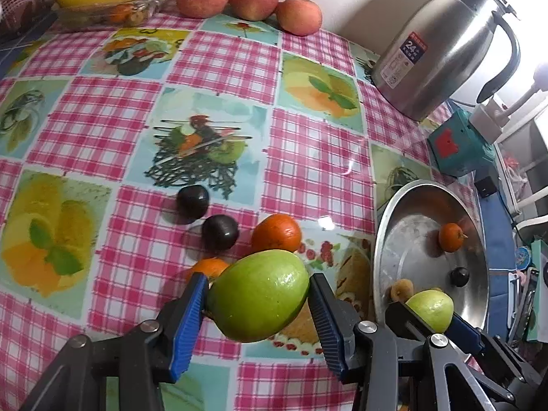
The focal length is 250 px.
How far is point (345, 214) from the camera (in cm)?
23.4
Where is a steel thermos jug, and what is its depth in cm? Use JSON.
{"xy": [440, 45], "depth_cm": 21.2}
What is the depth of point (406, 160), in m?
0.286
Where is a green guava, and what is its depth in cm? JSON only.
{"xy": [259, 294], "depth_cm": 9.7}
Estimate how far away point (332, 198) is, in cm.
23.7
